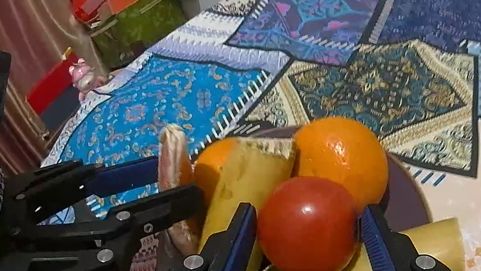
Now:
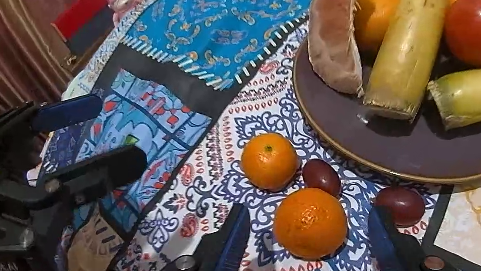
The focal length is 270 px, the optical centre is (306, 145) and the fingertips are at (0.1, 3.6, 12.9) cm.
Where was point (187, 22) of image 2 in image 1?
[101, 155]
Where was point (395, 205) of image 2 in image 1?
out of view
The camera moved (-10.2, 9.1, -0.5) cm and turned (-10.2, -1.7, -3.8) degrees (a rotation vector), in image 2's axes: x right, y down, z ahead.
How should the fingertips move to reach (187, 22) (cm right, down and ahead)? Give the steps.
In image 1: (101, 155)
Lens distortion: too large to triangulate
Depth by eye ≈ 26.4 cm
Right of the camera ≈ -13.7 cm
Down from the camera ≈ -14.2 cm
Offset = (right, down, depth) − fingertips = (-13.7, -14.2, 26.4) − (0.1, 3.6, 12.9) = (-13.8, -17.8, 13.5) cm
Between the fingers? no
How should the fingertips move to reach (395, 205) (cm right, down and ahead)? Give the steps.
In image 1: out of view, so can't triangulate
Depth by eye ≈ 13.3 cm
Right of the camera ≈ 4.6 cm
Down from the camera ≈ 3.1 cm
Offset = (right, down, depth) − fingertips = (4.6, 3.1, 13.3) − (0.1, 3.6, 12.9) = (4.5, -0.5, 0.4) cm
Between the fingers? maybe
